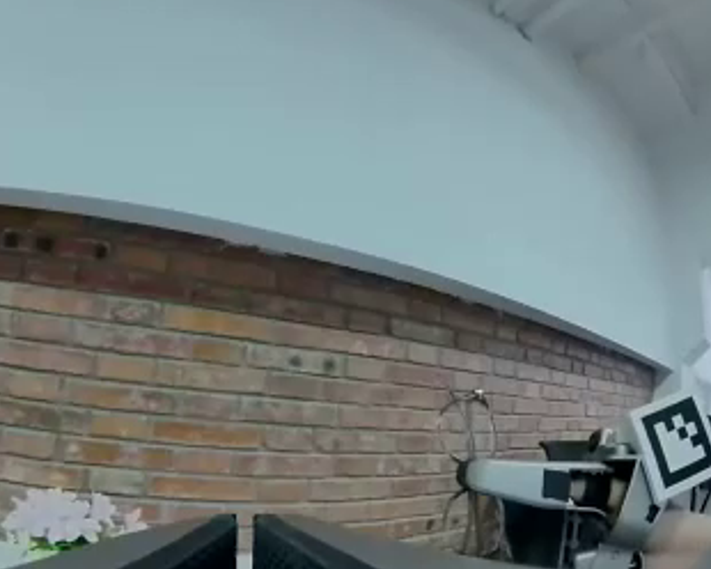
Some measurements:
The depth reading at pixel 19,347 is 17.0in.
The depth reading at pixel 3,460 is 14.1in.
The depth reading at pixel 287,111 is 27.9in.
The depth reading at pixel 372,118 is 32.8in.
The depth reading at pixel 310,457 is 28.0in.
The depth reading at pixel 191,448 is 22.6in.
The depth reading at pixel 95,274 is 21.5in.
